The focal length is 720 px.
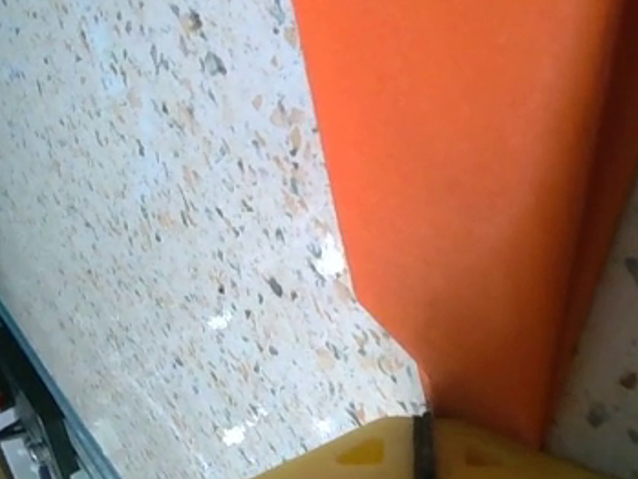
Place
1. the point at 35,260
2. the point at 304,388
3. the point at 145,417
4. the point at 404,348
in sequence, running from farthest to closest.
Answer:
the point at 35,260, the point at 145,417, the point at 304,388, the point at 404,348

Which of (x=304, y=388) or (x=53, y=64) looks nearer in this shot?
(x=304, y=388)

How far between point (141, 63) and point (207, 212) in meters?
0.029

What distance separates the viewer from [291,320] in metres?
0.120

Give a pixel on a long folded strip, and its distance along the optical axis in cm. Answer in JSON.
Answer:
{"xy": [472, 21], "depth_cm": 5.7}

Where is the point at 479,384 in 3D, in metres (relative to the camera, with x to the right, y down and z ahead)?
(0.018, 0.016, 0.080)

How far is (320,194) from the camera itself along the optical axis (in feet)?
0.316

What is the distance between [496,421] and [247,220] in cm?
5.4

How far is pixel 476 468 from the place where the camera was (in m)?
0.075

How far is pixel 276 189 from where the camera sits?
0.348 ft

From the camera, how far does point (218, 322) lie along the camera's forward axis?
0.148 metres

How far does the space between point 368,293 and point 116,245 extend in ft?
0.367

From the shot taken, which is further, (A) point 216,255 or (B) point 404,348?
(A) point 216,255

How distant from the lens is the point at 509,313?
7.0cm

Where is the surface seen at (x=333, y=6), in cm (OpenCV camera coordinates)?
(0.2, -2.4, 7.3)

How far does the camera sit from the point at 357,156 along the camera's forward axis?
8.1 cm

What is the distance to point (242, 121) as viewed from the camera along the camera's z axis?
10.7 centimetres

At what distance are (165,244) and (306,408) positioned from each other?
5.0 centimetres
